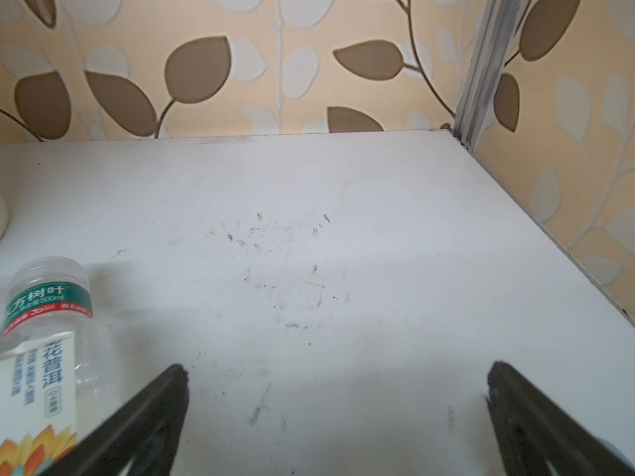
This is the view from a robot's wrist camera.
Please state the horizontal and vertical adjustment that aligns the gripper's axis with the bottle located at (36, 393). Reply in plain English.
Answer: Aligning the claw with the bottle located at (36, 393) in the end effector's frame takes 12.7 cm to the left and 3.3 cm down.
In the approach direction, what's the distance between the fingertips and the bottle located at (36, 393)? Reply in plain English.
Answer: The gripper's remaining advance to be level with the bottle located at (36, 393) is 1.9 cm.
